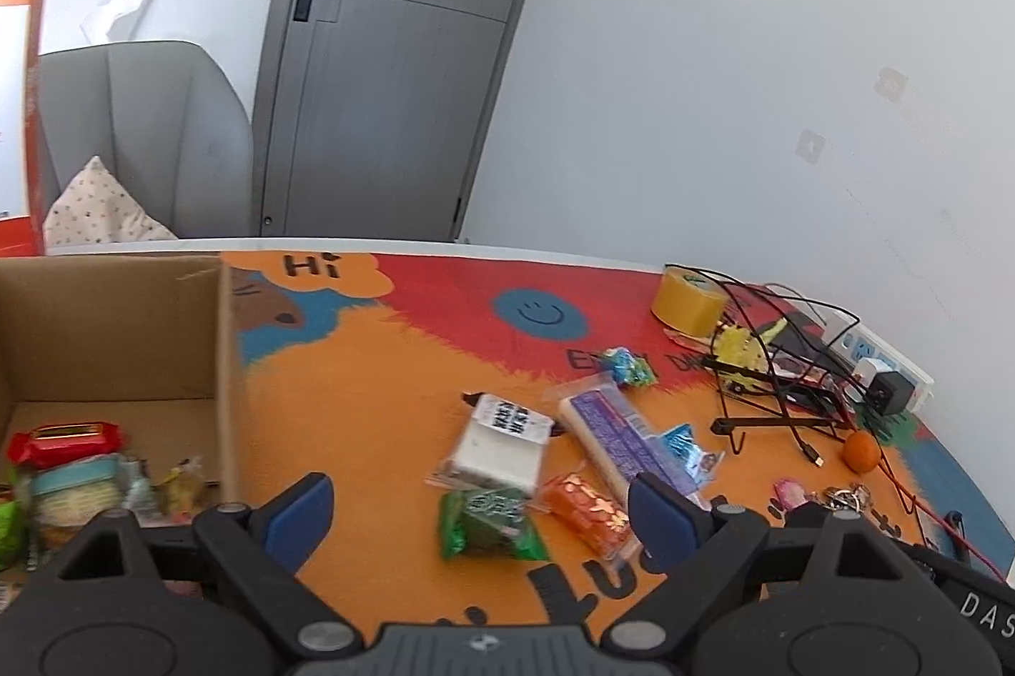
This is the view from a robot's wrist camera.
Q1. What's the actual width across the snack at pixel (482,522)?
A1. about 0.033 metres

Q2. For the log: distance between the snack at pixel (482,522) and the brown cardboard box at pixel (129,341)?
A2. about 0.218 metres

